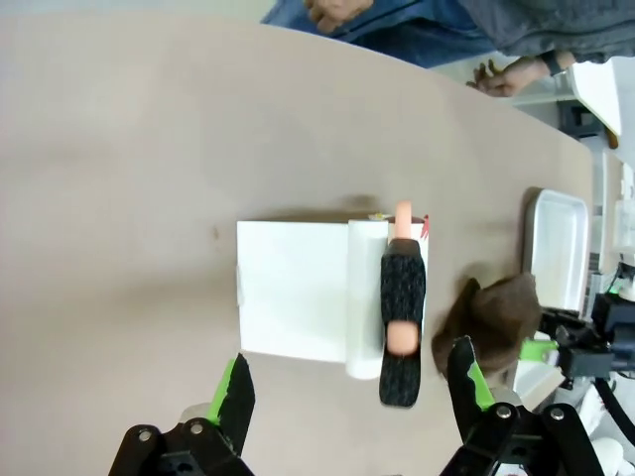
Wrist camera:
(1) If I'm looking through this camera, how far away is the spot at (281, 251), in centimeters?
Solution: ~25.4 cm.
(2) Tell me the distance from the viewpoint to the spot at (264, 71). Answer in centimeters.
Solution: ~25.9 cm.
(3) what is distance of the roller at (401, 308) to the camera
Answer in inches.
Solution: ~6.3 in.
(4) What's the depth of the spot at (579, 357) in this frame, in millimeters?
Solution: ~286 mm.
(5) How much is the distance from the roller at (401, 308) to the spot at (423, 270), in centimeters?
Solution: ~2.0 cm.
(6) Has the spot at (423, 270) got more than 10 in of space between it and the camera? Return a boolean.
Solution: False
